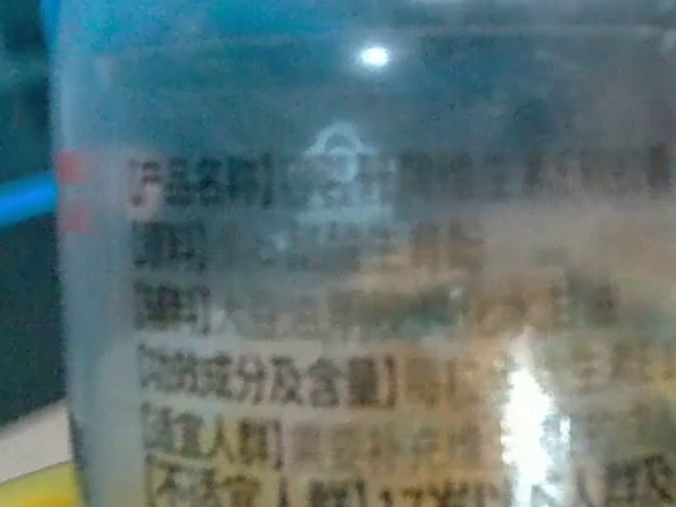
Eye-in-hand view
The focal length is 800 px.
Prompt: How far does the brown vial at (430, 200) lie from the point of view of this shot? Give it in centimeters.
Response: 4.6 centimeters

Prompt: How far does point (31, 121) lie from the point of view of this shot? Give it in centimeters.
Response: 53.1 centimeters

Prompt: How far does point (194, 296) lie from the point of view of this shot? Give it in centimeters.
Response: 5.1 centimeters

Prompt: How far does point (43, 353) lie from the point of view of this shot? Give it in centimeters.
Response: 57.5 centimeters

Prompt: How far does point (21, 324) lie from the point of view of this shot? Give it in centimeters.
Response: 56.2 centimeters

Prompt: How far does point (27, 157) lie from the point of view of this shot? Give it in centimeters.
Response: 53.6 centimeters

